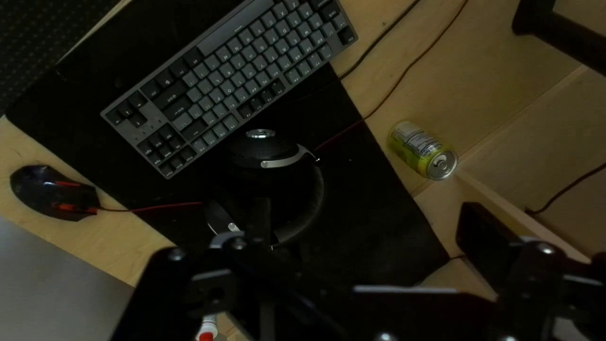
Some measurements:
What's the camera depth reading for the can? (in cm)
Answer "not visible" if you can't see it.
Roughly 55.7 cm.
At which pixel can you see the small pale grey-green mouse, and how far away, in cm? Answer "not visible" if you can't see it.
not visible
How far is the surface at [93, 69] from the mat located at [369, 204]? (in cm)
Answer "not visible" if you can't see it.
About 52.0 cm apart.
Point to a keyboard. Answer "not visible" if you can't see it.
[232, 80]
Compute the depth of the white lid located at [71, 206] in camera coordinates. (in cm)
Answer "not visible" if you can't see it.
not visible
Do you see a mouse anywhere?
yes
